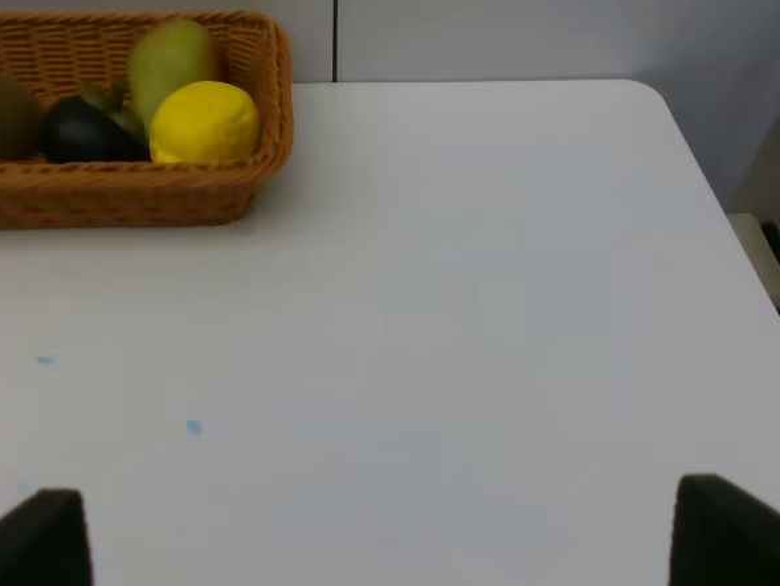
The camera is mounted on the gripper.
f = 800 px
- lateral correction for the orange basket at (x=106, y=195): left
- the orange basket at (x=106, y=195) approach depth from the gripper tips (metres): 0.391
